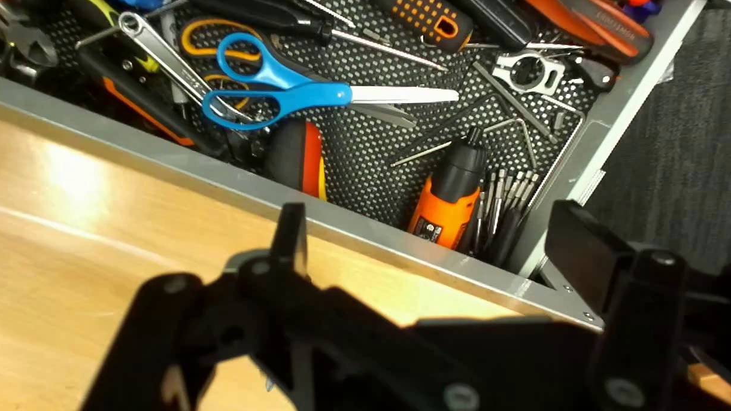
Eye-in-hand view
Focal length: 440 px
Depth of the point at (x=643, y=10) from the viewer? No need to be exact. 0.32 m
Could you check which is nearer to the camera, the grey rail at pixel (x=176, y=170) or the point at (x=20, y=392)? the grey rail at pixel (x=176, y=170)
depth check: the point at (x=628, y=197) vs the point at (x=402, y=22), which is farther the point at (x=628, y=197)
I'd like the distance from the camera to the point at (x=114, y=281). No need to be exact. 0.31 m
